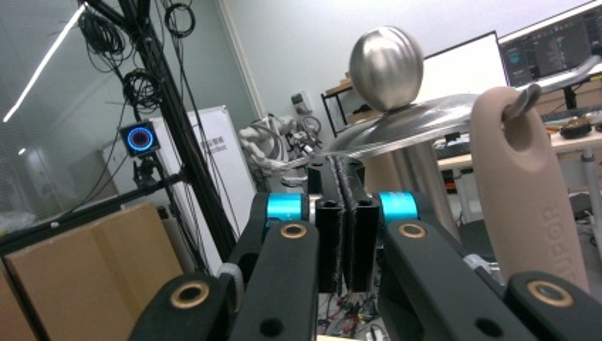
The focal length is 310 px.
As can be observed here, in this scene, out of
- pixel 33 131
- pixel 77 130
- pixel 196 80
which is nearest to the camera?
pixel 33 131

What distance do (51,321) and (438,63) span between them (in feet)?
7.738

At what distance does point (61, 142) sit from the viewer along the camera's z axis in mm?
2476

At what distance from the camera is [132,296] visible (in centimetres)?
182.6

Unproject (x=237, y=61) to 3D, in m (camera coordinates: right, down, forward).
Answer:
(-0.779, -1.322, 3.783)

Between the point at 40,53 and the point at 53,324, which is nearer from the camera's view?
the point at 53,324

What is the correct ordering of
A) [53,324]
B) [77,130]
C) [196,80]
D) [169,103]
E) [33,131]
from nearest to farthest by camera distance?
1. [169,103]
2. [53,324]
3. [33,131]
4. [77,130]
5. [196,80]

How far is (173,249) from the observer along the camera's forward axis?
2208 millimetres

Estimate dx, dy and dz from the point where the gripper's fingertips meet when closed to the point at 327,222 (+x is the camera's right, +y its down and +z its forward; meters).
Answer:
(-0.002, 0.008, -0.030)

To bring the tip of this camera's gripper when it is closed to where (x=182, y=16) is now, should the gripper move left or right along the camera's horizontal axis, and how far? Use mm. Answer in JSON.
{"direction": "left", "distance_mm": 552}

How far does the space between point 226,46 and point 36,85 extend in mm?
1931

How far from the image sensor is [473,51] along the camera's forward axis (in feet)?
4.805

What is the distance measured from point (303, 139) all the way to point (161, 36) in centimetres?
191.0

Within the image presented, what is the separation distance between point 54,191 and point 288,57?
2.526 m

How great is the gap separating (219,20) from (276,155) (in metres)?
1.896

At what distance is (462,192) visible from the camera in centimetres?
183.4

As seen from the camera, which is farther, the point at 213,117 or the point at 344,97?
the point at 344,97

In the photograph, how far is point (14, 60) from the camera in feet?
7.701

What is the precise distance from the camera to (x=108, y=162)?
8.423ft

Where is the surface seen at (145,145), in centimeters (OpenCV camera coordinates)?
(-64.4, -9.9, 127.2)

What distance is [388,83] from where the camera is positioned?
0.128 m

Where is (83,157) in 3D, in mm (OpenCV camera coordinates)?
(-1828, -105, 2568)

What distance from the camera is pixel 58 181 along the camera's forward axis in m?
2.418

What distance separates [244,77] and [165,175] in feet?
8.686

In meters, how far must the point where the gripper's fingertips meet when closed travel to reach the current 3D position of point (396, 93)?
0.052

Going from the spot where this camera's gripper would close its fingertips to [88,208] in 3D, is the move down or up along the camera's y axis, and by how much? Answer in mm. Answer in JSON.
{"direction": "down", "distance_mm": 139}

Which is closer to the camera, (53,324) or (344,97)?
(53,324)
